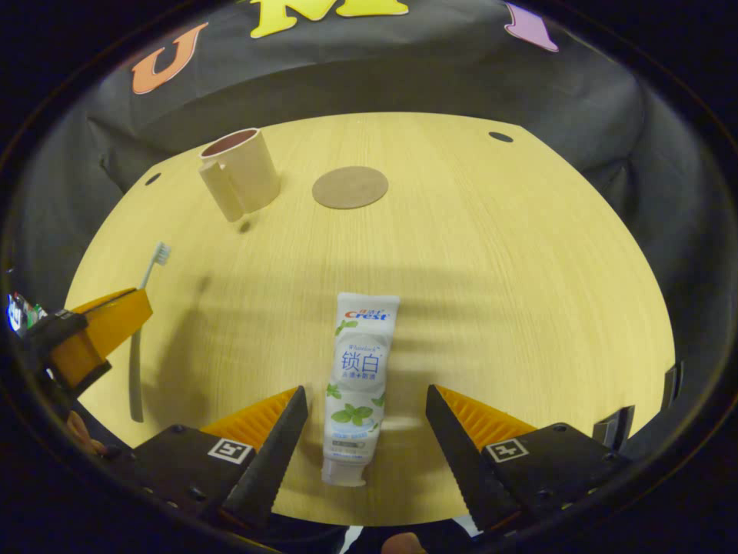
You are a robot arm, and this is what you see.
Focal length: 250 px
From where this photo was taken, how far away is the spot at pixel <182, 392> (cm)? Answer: 14.8cm
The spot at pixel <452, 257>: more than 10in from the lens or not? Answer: No
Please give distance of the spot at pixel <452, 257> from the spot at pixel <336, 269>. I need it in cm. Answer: 10.3cm
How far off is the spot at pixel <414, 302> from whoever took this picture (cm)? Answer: 18.7cm
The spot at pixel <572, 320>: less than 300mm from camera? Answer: Yes
